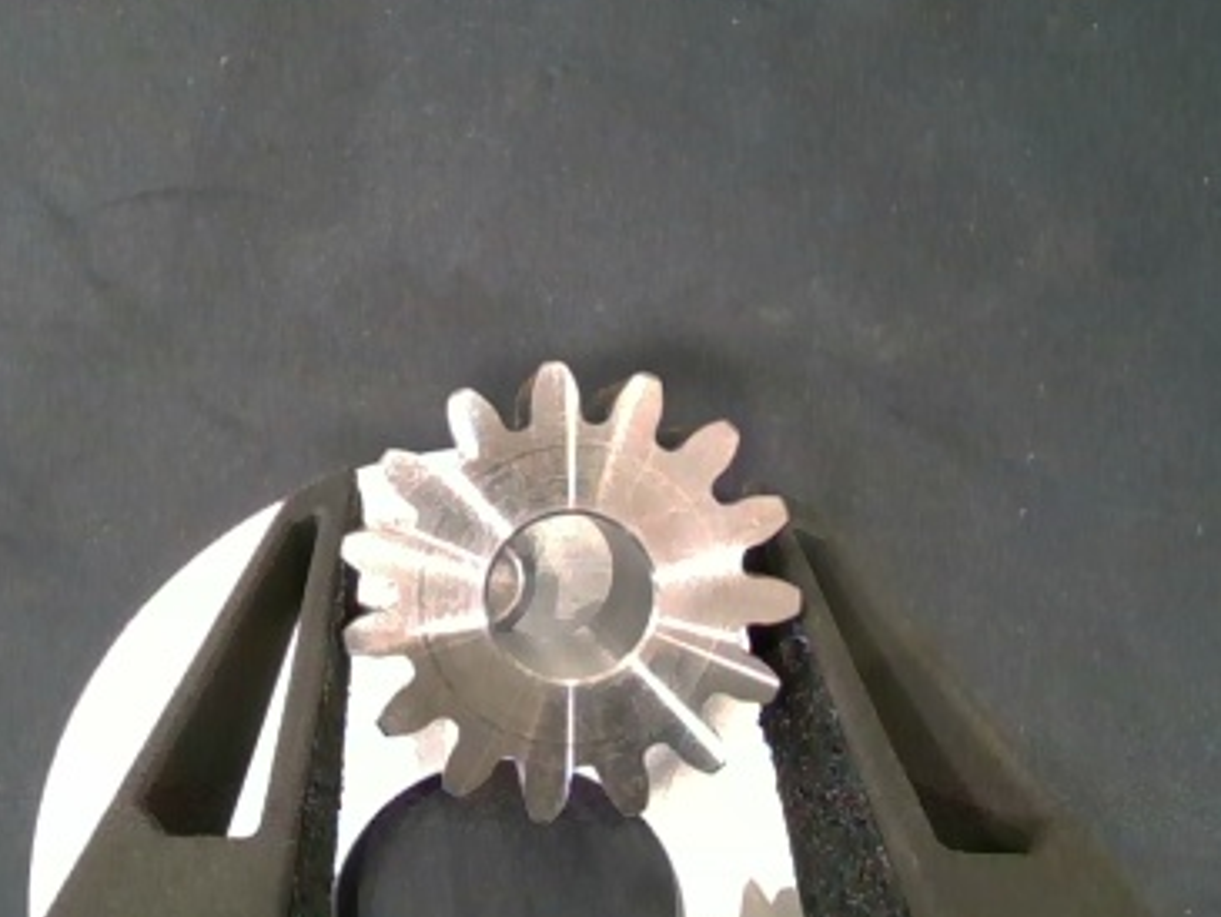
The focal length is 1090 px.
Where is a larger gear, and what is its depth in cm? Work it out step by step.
Pixel: (563, 597)
Opposite edges: (553, 365), (582, 763)
Apparent span = √((582 - 553)² + (763 - 365)²) = 399 px
Actual span ≈ 3.7 cm
Distance from the camera = focal length × actual span / apparent span = 1090 × 3.7 / 399 = 10.1 cm
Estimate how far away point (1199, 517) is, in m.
0.157
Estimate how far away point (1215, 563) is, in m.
0.157
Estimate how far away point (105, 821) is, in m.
0.076
